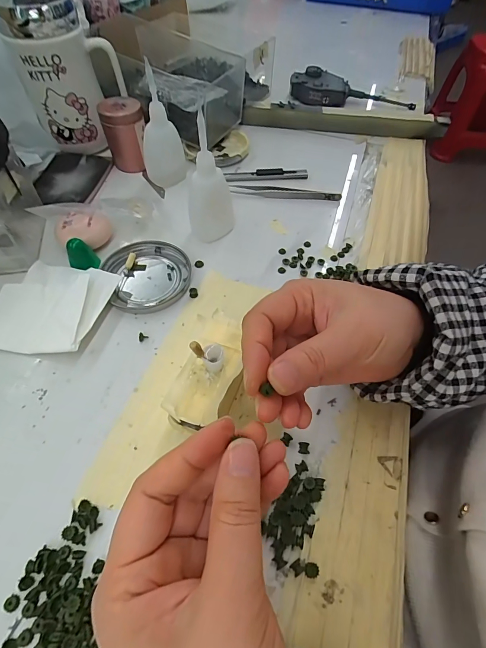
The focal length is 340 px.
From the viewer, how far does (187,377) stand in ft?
0.751

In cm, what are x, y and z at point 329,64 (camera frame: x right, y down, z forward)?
(24.2, -71.8, 92.9)

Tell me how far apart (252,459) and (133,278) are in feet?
0.740

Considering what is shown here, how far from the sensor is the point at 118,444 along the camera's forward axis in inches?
9.40

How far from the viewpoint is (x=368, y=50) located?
0.883m

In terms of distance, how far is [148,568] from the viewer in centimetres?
13.3

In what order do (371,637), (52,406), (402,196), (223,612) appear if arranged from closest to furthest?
(223,612) < (371,637) < (52,406) < (402,196)

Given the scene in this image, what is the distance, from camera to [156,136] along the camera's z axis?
36.0 centimetres

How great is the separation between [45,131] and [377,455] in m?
0.475

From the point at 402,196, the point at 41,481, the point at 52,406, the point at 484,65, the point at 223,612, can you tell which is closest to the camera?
the point at 223,612

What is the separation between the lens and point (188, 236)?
0.342 m

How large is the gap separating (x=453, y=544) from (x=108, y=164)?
19.65 inches

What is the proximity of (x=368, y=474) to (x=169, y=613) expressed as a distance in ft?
0.485

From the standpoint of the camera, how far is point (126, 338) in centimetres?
28.3

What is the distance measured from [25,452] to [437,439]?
1.051 ft

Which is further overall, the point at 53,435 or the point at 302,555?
the point at 53,435

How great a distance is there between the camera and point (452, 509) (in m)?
0.256

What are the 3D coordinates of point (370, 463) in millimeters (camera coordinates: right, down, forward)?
(87, 94, 226)

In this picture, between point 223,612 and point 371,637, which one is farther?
point 371,637

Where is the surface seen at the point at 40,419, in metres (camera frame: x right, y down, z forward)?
(-0.140, 0.066, 0.249)

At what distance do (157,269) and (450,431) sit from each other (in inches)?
11.81

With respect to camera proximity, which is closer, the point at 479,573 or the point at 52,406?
the point at 479,573

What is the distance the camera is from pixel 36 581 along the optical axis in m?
0.196
